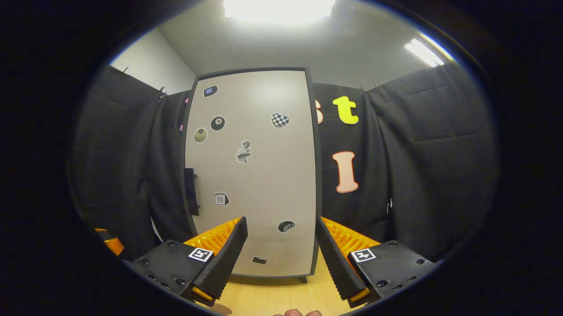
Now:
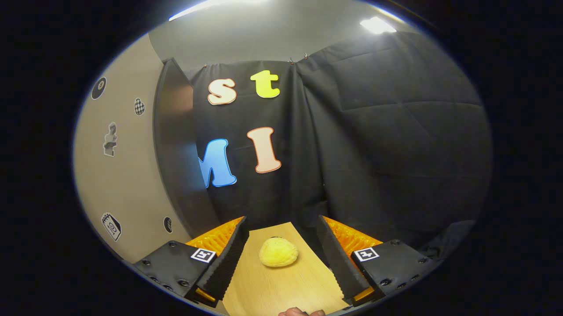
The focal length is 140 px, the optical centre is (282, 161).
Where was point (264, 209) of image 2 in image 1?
hidden
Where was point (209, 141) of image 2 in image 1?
hidden
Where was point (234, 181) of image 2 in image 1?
hidden
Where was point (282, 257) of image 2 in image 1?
hidden
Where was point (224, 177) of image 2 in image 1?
hidden
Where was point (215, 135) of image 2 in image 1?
hidden
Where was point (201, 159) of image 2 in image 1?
hidden
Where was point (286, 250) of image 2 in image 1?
hidden
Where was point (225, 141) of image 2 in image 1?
hidden
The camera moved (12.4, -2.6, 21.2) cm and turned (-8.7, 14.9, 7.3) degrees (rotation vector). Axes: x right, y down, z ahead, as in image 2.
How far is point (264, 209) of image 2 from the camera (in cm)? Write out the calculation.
Same point in image 1: hidden, so can't triangulate
Depth ≈ 89.2 cm
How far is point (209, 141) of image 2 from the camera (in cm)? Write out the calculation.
Same point in image 1: hidden, so can't triangulate
Depth ≈ 75.2 cm
